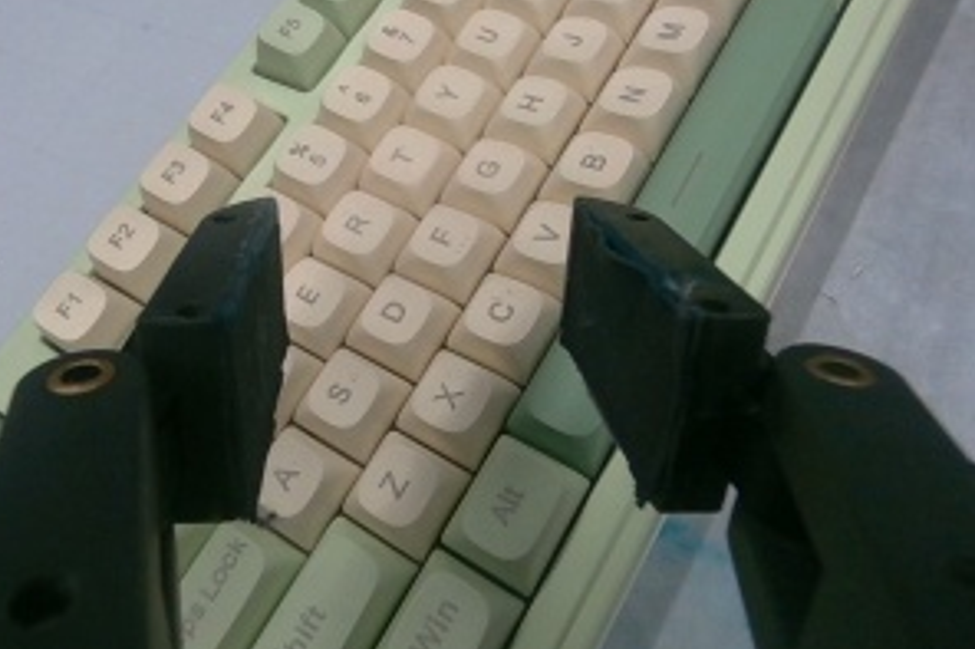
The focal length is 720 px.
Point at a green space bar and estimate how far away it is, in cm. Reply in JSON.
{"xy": [716, 149], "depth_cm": 14.0}
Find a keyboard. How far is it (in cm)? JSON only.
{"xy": [508, 64], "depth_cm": 16.4}
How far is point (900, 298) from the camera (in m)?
0.145
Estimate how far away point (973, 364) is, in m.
0.136
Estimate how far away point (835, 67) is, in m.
0.149
